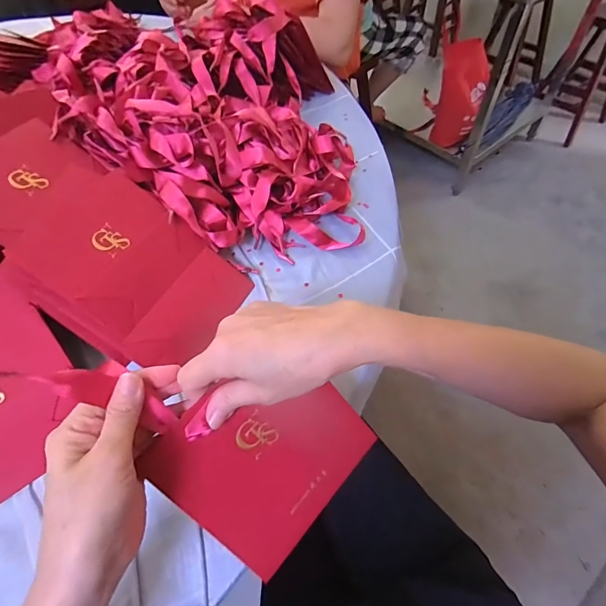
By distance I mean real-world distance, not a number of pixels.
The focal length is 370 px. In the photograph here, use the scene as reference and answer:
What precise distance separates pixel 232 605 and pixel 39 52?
1281mm

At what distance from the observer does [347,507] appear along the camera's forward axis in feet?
1.565

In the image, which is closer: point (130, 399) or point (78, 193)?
point (130, 399)

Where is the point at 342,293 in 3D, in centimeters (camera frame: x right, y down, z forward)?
(4.4, -1.1, 42.1)

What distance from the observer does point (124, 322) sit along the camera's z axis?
357 millimetres

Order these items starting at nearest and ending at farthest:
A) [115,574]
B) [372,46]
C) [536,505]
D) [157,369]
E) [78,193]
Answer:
[115,574] < [157,369] < [78,193] < [536,505] < [372,46]

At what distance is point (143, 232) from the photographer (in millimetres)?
389

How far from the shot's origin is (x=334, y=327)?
230mm

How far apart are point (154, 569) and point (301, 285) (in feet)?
0.954

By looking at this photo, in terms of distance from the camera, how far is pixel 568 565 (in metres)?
0.938

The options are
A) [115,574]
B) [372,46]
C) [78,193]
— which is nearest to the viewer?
[115,574]

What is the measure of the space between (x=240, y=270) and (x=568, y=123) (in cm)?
210.2

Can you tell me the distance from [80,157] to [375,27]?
4.438ft

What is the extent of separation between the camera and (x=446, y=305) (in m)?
1.515

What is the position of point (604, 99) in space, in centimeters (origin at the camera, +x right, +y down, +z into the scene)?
(149.1, -100.7, 183.5)

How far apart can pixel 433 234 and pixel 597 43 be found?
1.114m

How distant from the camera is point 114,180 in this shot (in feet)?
1.334

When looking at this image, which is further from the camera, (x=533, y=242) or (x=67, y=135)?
(x=533, y=242)

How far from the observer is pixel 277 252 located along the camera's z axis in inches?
17.75

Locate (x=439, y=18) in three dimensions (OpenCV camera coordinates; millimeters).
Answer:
(766, -1598, 2088)

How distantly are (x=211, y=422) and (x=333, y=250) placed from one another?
26.6 cm

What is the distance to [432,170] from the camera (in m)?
1.762

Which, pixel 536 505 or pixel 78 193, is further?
pixel 536 505
